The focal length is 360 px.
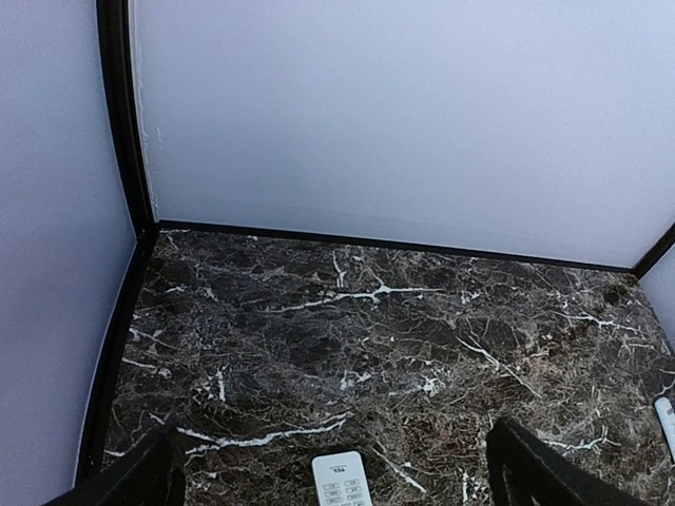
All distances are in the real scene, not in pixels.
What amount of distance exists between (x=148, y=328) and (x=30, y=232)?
0.206 m

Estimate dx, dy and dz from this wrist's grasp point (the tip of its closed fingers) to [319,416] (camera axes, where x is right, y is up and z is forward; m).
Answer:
(-0.013, -0.135, 0.301)

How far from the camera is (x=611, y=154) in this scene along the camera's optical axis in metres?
0.495

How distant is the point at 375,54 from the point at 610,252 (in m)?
0.743

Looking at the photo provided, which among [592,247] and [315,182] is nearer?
[315,182]

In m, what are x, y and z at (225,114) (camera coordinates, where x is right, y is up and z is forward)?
(-0.136, 0.184, 0.439)

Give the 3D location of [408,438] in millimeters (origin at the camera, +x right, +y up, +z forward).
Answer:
(97, -222, 392)

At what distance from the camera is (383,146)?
49.1cm

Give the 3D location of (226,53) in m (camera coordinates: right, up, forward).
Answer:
(-0.123, 0.241, 0.377)

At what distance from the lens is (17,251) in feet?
0.784

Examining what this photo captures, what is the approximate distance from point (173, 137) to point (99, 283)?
22.5 cm

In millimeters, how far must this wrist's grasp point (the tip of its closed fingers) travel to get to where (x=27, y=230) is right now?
332

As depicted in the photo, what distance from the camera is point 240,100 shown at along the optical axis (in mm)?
427

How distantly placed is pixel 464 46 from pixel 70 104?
1.517ft

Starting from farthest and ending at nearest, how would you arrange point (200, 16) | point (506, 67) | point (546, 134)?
point (546, 134)
point (506, 67)
point (200, 16)

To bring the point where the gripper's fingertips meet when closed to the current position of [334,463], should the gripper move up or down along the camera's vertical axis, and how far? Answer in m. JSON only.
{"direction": "down", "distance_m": 0.170}

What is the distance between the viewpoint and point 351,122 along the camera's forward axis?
1.511 ft

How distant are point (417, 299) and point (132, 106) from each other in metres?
0.492

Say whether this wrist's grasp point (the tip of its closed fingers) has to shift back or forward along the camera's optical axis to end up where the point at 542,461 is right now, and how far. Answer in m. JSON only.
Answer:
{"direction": "back", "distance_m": 0.029}

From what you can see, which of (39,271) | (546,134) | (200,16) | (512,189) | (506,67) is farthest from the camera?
(512,189)

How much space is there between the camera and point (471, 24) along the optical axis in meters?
0.357

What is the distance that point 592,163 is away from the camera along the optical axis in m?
0.513

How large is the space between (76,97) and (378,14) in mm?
351

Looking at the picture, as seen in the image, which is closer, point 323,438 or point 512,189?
point 323,438

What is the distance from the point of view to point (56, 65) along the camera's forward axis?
24.8 cm

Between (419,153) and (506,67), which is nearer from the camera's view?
(506,67)

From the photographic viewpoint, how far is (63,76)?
266 mm
